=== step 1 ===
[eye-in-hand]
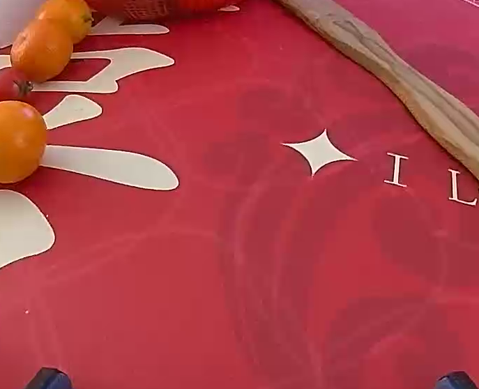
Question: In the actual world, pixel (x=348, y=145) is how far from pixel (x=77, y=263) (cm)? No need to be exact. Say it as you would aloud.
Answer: Eleven centimetres.

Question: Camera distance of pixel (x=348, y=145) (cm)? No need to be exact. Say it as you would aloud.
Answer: Seventeen centimetres.

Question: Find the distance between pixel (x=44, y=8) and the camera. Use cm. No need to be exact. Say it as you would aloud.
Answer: Twenty-two centimetres.

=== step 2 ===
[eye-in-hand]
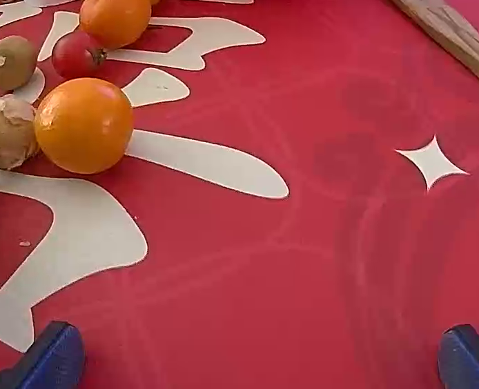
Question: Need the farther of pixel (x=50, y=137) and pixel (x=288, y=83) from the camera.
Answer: Pixel (x=288, y=83).

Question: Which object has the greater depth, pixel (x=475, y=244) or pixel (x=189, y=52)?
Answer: Pixel (x=189, y=52).

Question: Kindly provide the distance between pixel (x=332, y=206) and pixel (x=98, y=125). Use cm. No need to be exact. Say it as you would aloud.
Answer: Eight centimetres.

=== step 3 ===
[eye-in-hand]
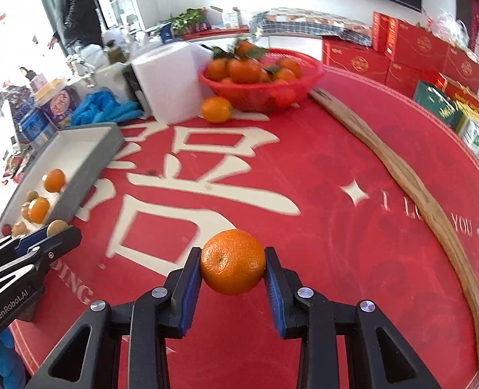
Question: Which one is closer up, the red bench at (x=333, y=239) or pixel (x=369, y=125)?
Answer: The red bench at (x=333, y=239).

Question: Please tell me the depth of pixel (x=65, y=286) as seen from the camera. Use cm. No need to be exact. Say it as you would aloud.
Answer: Fourteen centimetres.

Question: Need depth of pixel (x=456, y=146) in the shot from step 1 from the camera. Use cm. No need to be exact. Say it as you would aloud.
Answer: Sixteen centimetres.

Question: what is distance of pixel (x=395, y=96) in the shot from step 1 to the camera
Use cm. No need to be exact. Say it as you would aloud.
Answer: Twenty centimetres.

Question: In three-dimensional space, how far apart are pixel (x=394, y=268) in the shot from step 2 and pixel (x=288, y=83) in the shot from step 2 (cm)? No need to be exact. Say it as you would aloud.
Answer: Nine centimetres.

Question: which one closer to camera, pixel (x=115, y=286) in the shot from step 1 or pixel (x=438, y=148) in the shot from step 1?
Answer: Pixel (x=115, y=286) in the shot from step 1.

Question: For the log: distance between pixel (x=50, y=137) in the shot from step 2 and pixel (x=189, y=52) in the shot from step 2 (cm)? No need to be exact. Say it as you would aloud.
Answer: Nine centimetres.

